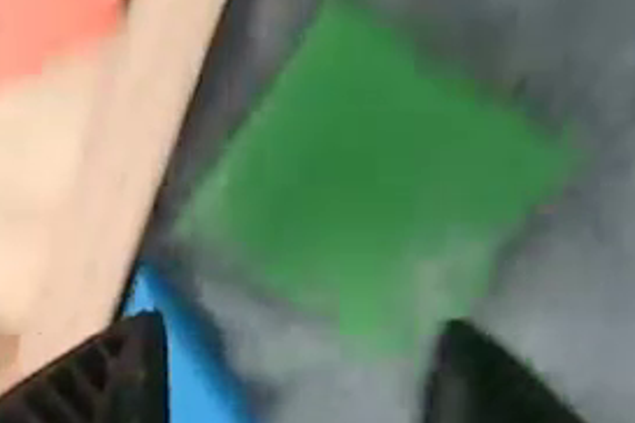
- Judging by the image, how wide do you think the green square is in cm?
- About 4.1 centimeters
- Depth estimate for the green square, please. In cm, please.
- About 14.6 centimeters
